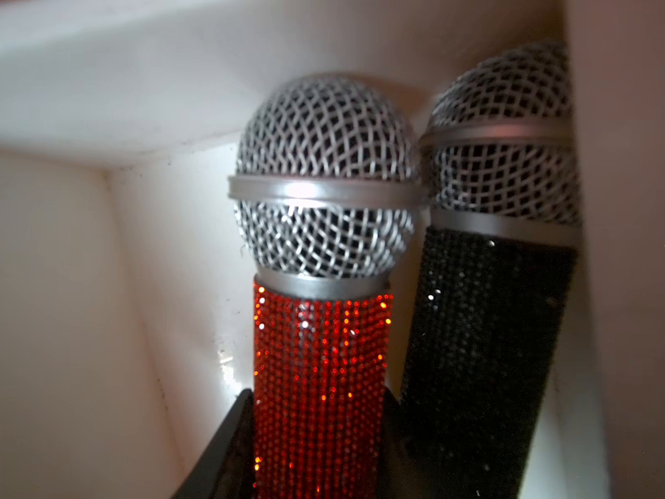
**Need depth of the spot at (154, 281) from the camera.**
Around 98 millimeters

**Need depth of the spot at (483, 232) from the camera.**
Around 70 millimeters

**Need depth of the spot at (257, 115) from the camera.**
Around 60 millimeters

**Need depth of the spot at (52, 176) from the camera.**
Around 69 millimeters

